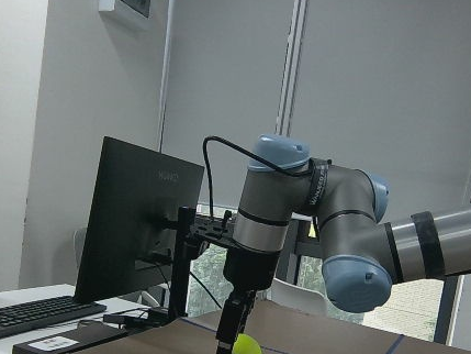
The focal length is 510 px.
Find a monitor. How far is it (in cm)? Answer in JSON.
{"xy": [144, 185], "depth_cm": 108.3}
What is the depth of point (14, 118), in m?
2.146
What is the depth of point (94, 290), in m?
0.995
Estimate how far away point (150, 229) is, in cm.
115.1
